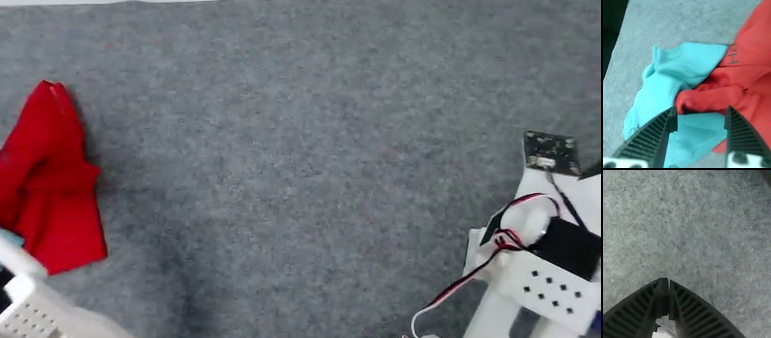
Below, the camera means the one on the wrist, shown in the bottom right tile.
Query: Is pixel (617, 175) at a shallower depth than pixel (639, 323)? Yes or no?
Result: No.
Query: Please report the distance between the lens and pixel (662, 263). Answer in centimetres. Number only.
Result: 23.0
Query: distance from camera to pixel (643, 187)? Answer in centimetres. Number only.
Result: 21.2
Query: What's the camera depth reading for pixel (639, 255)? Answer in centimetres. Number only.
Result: 22.6
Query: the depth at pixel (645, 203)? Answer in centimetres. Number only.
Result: 21.5
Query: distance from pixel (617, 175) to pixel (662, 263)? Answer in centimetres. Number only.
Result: 8.7
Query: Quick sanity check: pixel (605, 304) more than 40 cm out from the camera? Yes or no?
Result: No.
